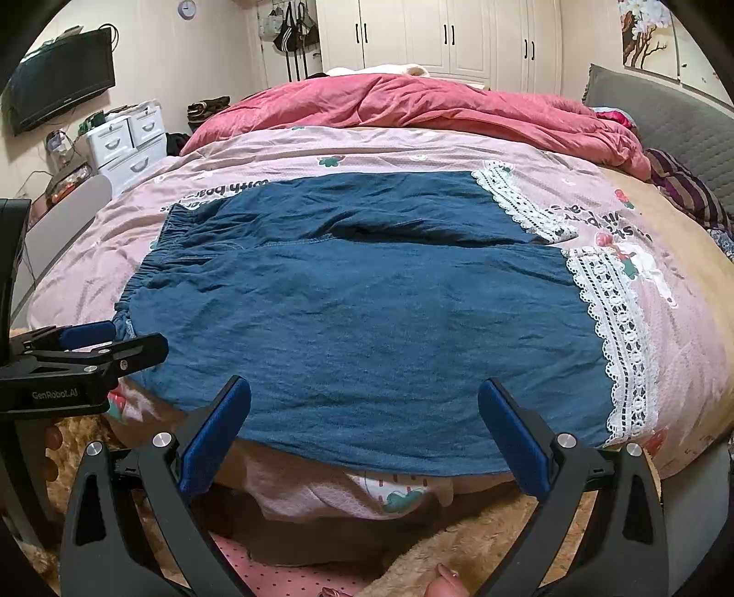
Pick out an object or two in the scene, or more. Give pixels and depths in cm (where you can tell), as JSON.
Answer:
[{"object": "grey headboard", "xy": [679, 133]}, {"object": "TV", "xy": [60, 87]}, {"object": "crumpled red duvet", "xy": [436, 110], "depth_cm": 70.2}]

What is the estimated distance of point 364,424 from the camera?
15.4 cm

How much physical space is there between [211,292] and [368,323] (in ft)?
0.465

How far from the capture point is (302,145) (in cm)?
53.6

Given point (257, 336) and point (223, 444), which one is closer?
point (223, 444)

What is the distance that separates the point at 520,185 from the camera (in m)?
0.376

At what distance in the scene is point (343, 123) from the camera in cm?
74.9

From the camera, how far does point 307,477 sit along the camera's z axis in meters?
0.156

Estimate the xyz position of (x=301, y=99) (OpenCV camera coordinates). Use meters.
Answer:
(-0.207, -0.658, 0.724)

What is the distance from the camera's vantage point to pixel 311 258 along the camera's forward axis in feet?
0.794

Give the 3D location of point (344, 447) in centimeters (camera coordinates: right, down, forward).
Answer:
(-1.2, 8.4, 14.7)

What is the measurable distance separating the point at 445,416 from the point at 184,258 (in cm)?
28.4

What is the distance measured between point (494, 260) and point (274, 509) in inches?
11.08

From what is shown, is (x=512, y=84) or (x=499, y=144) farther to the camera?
(x=512, y=84)

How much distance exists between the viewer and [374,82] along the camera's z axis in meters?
0.722

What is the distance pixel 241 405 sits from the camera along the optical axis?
0.097 metres

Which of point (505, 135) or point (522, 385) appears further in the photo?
point (505, 135)

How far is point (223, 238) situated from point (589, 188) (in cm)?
61.1
